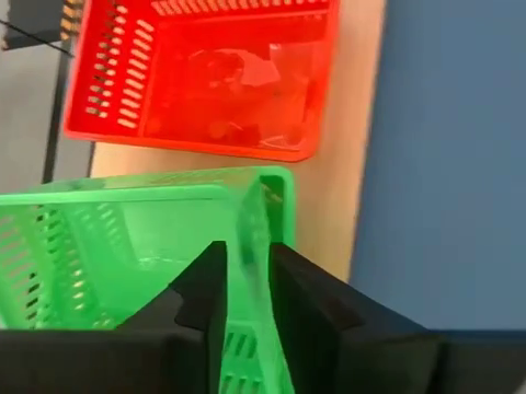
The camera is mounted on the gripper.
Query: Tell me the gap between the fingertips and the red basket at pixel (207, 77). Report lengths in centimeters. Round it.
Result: 18
